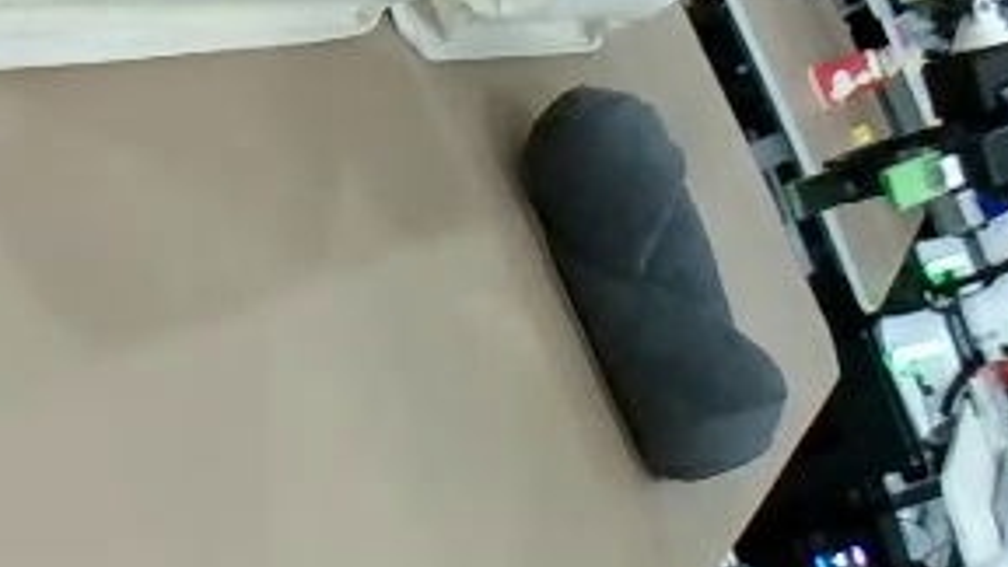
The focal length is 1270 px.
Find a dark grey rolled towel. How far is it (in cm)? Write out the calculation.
Location: (659, 281)
Edges: (564, 96), (733, 469)
Span in the image = √((733 − 564)² + (469 − 96)²) = 409 px
Physical span ≈ 21.0 cm
Depth = focal length × physical span ÷ span in the image = 1270 × 21.0 ÷ 409 = 65.2 cm
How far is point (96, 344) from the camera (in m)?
0.366
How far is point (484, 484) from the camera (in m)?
0.520
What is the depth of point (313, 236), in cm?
48.1
